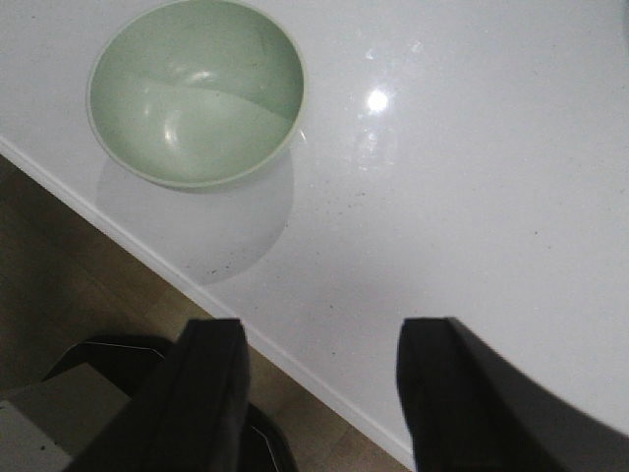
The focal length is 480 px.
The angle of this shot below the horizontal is 73°.
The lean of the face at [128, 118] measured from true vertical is 28°.
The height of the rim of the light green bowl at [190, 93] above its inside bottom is 53 mm.
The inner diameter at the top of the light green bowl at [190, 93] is 124 mm.
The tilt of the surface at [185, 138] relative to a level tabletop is 6°.
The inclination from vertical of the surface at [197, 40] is 19°.
